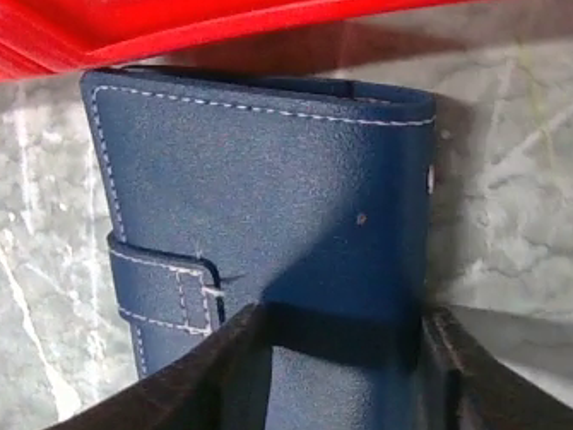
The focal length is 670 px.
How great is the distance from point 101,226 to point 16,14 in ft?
0.314

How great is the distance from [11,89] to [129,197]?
76 mm

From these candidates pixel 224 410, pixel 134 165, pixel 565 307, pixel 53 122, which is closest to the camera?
pixel 224 410

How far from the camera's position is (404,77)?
0.132 meters

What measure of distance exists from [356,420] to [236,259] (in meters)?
0.045

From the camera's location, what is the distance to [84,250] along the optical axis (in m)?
0.217

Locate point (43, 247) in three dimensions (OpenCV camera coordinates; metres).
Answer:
(-0.078, 0.011, 0.229)

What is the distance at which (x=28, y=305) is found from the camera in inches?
9.81

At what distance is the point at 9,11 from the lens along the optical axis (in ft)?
0.388

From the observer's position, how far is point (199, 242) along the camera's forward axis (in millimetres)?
150

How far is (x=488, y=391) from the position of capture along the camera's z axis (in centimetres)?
8.8

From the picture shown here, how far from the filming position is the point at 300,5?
3.91 inches

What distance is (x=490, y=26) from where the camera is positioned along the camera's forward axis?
0.118 meters

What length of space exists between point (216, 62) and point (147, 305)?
6.0cm

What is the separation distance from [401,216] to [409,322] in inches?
0.99

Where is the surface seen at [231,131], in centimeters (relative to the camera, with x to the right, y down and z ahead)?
(-1.0, -1.6, 13.4)

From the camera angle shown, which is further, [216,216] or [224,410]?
[216,216]

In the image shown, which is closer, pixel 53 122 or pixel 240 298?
pixel 240 298

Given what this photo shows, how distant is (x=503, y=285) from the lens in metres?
0.135

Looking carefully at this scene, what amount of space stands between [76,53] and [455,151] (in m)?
0.073

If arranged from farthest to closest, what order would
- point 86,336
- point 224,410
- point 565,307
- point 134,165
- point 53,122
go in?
point 86,336 > point 53,122 > point 134,165 > point 565,307 > point 224,410

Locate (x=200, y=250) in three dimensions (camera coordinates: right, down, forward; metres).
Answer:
(-0.018, 0.008, 0.151)
